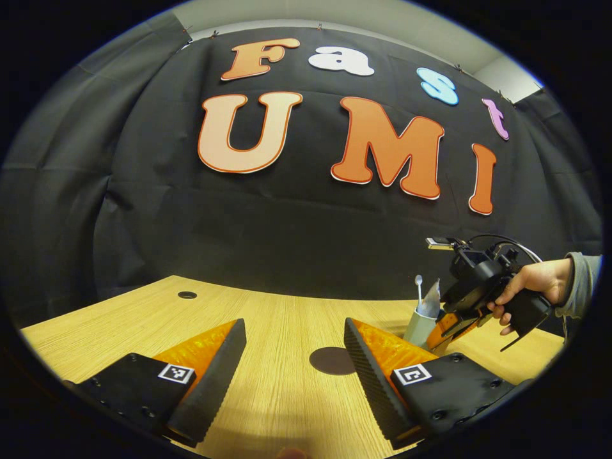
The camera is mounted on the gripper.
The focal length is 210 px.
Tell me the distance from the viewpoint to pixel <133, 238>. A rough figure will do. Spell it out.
fifty-one centimetres
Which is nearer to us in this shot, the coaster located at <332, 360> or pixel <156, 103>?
the coaster located at <332, 360>
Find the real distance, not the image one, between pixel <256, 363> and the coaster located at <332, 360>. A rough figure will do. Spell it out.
thirteen centimetres
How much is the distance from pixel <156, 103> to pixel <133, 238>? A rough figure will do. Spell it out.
fifty-six centimetres
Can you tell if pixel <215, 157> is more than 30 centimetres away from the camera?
yes
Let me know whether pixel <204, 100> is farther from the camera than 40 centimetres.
yes
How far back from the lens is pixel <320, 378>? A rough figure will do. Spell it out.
twenty-two centimetres
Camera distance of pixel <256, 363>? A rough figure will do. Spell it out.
twenty-four centimetres
